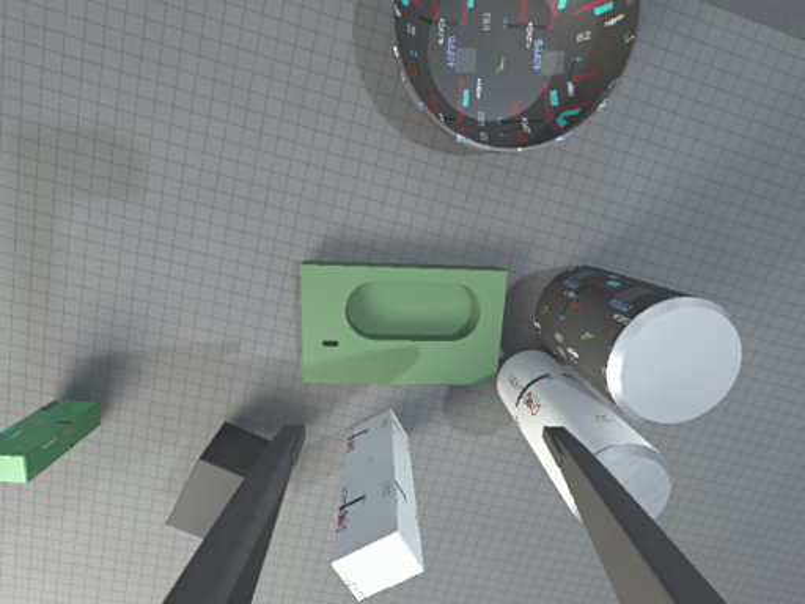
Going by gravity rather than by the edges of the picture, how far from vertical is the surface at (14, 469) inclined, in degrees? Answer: 90 degrees.
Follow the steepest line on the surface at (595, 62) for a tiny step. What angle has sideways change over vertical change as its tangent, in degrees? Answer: 29 degrees.
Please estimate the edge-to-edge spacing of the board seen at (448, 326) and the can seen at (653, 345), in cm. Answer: 2.9 cm.
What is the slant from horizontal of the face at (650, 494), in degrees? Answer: 0 degrees.
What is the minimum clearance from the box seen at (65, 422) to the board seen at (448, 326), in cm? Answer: 16.4 cm.
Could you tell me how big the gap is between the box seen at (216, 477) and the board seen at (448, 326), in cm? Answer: 6.9 cm.
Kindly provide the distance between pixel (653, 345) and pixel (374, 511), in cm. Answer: 17.6 cm.
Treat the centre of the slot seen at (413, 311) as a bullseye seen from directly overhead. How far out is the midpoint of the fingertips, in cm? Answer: 1.8 cm.
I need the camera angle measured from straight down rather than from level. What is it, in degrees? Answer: 15 degrees.
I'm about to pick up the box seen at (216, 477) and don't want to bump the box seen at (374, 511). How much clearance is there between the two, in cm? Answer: 5.9 cm.
